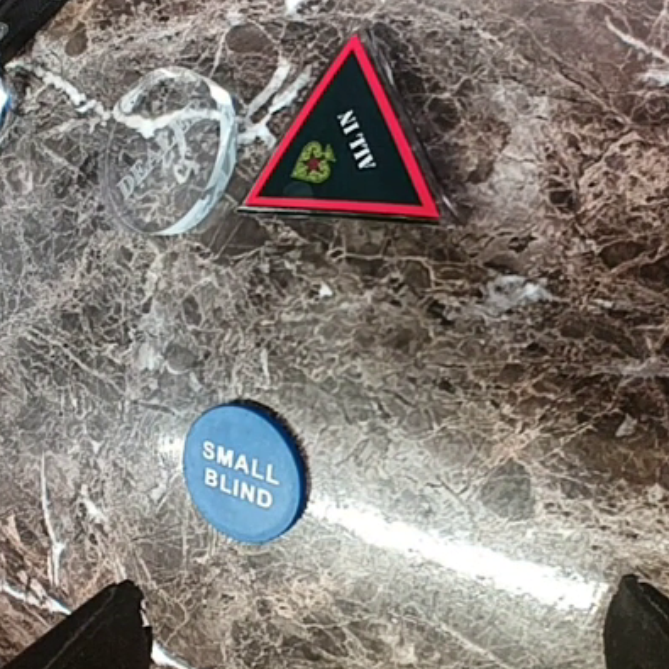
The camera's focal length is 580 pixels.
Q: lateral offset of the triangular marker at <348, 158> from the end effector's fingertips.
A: Left 0.8 cm
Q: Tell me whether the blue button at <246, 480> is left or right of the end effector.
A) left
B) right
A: A
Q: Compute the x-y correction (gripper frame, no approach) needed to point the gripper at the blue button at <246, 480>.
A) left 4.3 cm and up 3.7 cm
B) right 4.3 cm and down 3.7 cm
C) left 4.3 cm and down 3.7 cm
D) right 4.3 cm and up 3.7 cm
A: C
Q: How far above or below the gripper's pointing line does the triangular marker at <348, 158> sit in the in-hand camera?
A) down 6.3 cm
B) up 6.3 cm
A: B
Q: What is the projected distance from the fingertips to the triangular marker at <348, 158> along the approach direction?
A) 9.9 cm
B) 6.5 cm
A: A
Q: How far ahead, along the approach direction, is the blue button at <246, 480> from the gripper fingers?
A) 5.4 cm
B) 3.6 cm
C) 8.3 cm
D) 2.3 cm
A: C
